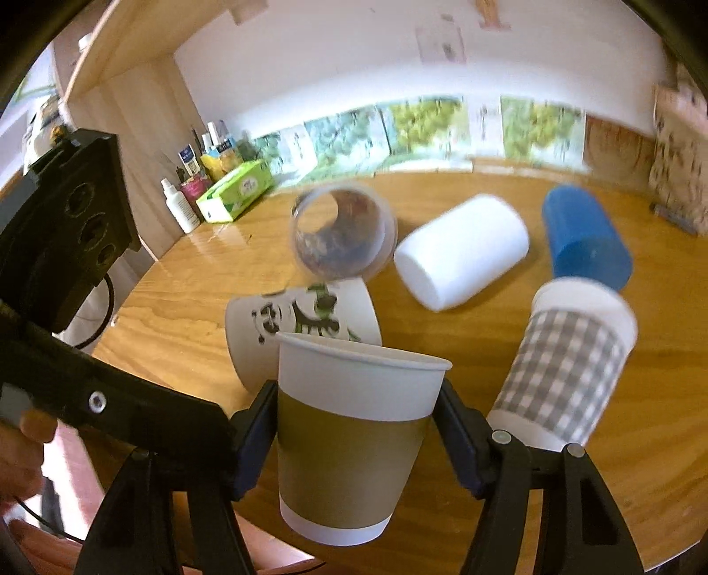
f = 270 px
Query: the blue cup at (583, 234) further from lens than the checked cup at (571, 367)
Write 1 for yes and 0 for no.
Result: 1
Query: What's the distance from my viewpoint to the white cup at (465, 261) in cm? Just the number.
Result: 16.2
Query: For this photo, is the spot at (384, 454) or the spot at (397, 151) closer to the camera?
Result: spot at (384, 454)
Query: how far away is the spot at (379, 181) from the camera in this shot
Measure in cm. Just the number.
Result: 37.2
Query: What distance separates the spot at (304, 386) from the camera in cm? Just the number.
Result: 7.5
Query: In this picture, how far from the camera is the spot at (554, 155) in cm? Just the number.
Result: 32.2
